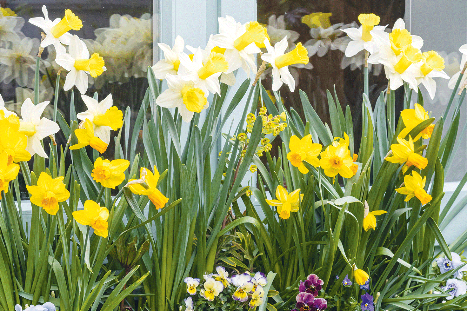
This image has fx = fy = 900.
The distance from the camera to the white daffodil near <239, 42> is 127 cm.
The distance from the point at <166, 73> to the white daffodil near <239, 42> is 11 cm.
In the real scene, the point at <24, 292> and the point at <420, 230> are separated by 62 cm, point to point.
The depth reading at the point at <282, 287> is 139 cm.
